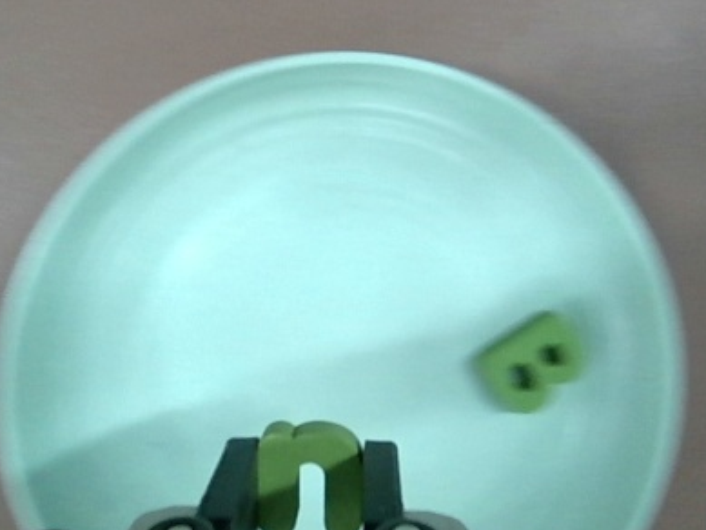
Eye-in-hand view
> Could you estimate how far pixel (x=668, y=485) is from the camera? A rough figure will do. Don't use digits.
Twenty-four centimetres
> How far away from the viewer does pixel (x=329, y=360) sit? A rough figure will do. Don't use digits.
Twenty-three centimetres
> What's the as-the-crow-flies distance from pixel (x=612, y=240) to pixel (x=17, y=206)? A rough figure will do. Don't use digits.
Nineteen centimetres
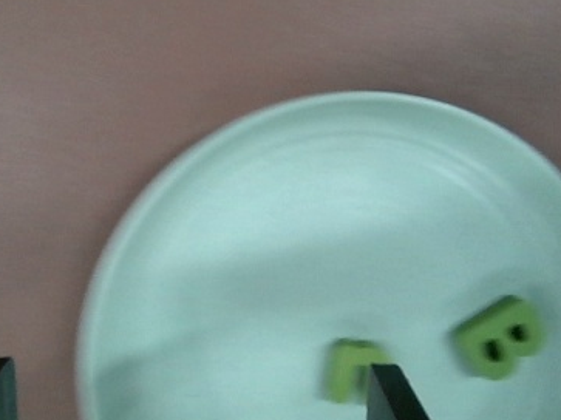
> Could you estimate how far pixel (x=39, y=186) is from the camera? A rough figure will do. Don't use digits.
Twenty-two centimetres
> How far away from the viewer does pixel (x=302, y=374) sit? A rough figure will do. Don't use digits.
Twenty-four centimetres
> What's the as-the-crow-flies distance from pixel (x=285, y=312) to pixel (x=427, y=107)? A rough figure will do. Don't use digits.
Nine centimetres
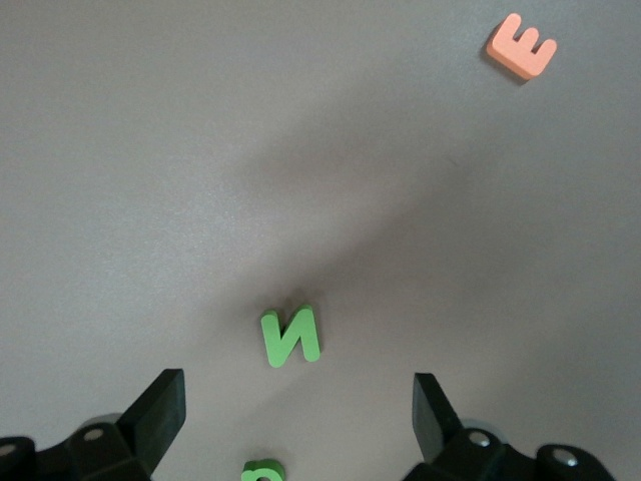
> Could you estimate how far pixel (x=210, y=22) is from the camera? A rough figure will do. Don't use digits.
Twenty centimetres
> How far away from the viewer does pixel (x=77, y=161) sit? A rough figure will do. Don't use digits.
Twenty-one centimetres
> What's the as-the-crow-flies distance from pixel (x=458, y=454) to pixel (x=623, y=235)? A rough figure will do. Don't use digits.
Twenty centimetres
